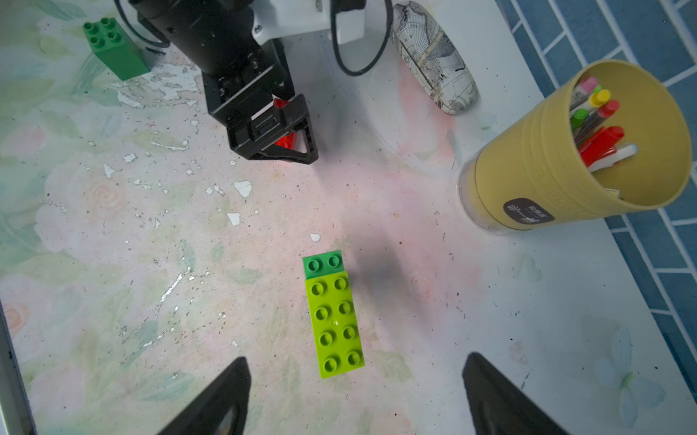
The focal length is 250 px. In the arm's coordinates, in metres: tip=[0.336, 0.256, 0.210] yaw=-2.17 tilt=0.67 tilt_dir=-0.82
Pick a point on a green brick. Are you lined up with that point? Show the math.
Green brick: pixel (114, 47)
Going straight down, the gripper lands at: (333, 323)
Error right in the picture ≈ -0.229 m
Error up in the picture ≈ 0.248 m
Picture right, in the arm's axes = (cos(yaw), sin(yaw)) = (cos(-2.17), sin(-2.17)) = (-0.564, -0.826)
Picture up, in the arm's axes = (-sin(yaw), cos(yaw)) = (0.826, -0.564)
Move = error right * picture right + error up * picture up = -0.229 * (-0.564, -0.826) + 0.248 * (0.826, -0.564) = (0.334, 0.049) m
New position = tip + move = (0.336, 0.256) + (0.334, 0.049) = (0.670, 0.305) m
Length of the move = sqrt(0.334^2 + 0.049^2) = 0.338 m
Lined up (within 0.02 m)? 0.338 >= 0.02, so no
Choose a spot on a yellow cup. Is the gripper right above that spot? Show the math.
Yellow cup: pixel (526, 185)
Going straight down, the gripper lands at: (333, 323)
Error right in the picture ≈ 0.176 m
Error up in the picture ≈ 0.109 m
Picture right, in the arm's axes = (cos(yaw), sin(yaw)) = (cos(-2.17), sin(-2.17)) = (-0.564, -0.826)
Picture up, in the arm's axes = (-sin(yaw), cos(yaw)) = (0.826, -0.564)
Move = error right * picture right + error up * picture up = 0.176 * (-0.564, -0.826) + 0.109 * (0.826, -0.564) = (-0.009, -0.207) m
New position = tip + move = (0.336, 0.256) + (-0.009, -0.207) = (0.327, 0.049) m
Length of the move = sqrt((-0.009)^2 + (-0.207)^2) = 0.207 m
Lined up (within 0.02 m)? 0.207 >= 0.02, so no
